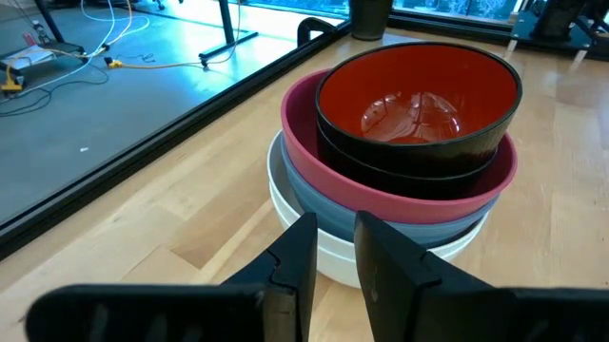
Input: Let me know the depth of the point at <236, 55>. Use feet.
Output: 8.8 feet
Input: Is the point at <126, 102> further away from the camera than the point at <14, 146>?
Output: yes
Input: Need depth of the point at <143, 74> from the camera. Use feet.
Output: 7.9 feet
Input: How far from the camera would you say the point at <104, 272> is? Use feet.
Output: 0.8 feet
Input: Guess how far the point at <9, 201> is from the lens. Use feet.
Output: 4.6 feet
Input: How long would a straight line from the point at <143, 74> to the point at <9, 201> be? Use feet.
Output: 4.5 feet
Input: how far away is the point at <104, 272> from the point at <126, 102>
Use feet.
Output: 7.2 feet
